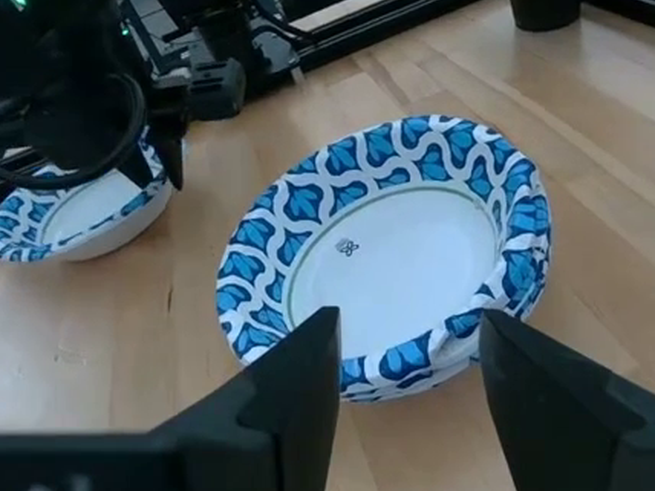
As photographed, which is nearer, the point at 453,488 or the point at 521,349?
the point at 521,349

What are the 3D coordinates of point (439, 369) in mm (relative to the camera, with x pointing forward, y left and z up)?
(201, -47, -52)

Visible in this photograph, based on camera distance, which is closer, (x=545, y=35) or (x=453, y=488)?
(x=453, y=488)

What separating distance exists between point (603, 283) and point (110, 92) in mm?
316

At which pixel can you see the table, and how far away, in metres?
(114, 326), 0.380 metres

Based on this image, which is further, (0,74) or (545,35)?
(545,35)

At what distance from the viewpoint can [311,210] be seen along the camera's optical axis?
1.095ft

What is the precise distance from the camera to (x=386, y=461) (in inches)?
9.33

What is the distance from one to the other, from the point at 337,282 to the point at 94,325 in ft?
0.672

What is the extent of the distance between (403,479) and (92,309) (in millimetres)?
289

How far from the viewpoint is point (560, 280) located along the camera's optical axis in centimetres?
27.6

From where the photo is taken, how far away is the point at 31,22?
0.256 metres

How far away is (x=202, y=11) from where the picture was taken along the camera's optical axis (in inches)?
21.08

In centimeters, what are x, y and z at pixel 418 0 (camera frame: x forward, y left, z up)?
(61.3, -11.6, 30.9)

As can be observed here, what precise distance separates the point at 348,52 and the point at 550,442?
598 millimetres

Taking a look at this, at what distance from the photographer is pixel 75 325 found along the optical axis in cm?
39.7

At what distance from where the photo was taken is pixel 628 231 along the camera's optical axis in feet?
0.932

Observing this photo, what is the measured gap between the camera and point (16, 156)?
0.660 metres
